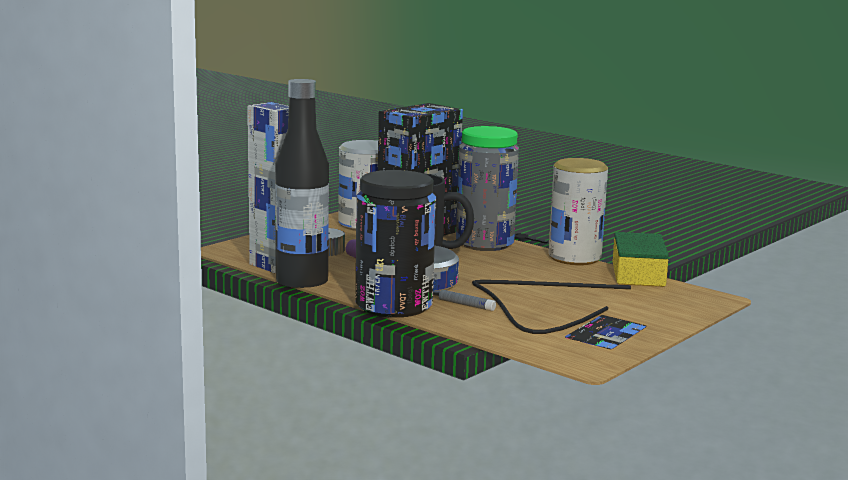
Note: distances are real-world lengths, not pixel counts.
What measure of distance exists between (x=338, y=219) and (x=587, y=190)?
0.358 metres

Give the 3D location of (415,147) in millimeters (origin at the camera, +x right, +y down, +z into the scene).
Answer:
(-11, -116, 1501)

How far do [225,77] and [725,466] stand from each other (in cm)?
156.9

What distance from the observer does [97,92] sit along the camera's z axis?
0.897 metres

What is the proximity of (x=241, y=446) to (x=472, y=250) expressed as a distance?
67.06 inches

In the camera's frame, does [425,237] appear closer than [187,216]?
No

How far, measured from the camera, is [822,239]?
5.062 meters

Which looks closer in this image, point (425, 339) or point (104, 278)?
point (104, 278)

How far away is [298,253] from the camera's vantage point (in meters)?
1.349

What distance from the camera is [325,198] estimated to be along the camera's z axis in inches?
53.12

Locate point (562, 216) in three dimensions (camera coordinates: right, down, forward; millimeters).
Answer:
(169, -29, 1458)

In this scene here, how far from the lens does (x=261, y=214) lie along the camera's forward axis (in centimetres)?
140.3

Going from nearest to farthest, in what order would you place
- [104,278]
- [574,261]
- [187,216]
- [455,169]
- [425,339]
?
[187,216] → [104,278] → [425,339] → [574,261] → [455,169]

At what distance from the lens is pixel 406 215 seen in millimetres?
1239

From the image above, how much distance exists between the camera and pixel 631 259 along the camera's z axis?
1.392m

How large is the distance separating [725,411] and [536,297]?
2.160m

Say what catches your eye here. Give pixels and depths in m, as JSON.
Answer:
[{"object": "jar", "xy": [488, 186], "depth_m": 1.489}, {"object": "can", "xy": [577, 211], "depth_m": 1.448}]

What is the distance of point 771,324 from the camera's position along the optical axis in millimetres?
4038
